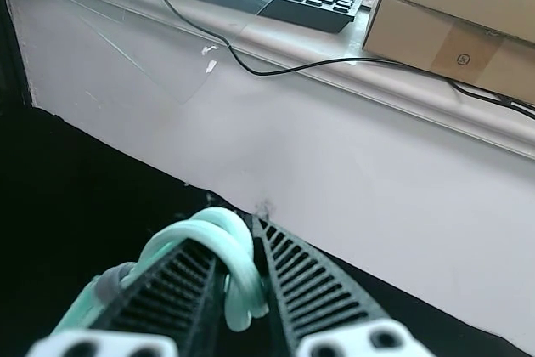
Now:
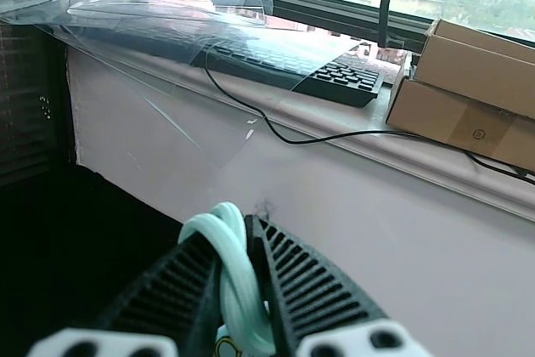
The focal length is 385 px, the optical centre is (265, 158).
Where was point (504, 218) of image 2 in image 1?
[485, 151]
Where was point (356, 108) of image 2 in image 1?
[330, 34]
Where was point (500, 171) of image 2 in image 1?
[484, 99]
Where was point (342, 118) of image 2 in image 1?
[315, 45]
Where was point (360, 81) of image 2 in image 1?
[335, 2]
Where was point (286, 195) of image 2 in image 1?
[257, 133]
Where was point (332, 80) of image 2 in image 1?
[304, 1]
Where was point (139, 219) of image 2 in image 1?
[105, 164]
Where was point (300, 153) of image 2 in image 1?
[269, 86]
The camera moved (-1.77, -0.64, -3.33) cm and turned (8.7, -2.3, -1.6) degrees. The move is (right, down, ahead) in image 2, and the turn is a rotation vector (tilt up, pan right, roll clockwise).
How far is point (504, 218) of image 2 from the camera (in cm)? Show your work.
Same point in image 1: (485, 151)
Lens distortion: small
Corrected for the turn = (485, 151) rotated by (-8.7, 2.3, 1.6) degrees = (508, 217)
Shift in x = 508 − 504 = 4 px, too small to triangulate
Depth ≈ 37.4 cm
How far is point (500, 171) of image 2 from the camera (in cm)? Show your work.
Same point in image 1: (484, 99)
Lens distortion: small
Corrected for the turn = (484, 99) rotated by (-8.7, 2.3, 1.6) degrees = (503, 164)
Shift in y = 164 − 171 = -7 px, too small to triangulate
Depth ≈ 35.4 cm
